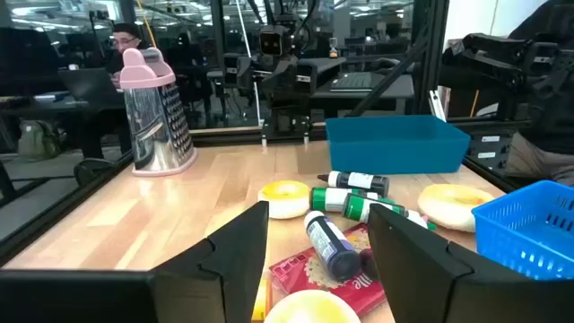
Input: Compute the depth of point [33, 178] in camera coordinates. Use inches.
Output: 105.4 in
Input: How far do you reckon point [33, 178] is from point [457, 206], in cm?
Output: 347.8 cm
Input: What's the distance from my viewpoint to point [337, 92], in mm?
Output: 1021 mm
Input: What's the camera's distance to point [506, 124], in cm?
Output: 74.8 cm
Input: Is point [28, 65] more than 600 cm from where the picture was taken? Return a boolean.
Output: false
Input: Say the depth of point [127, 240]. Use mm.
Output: 399 mm
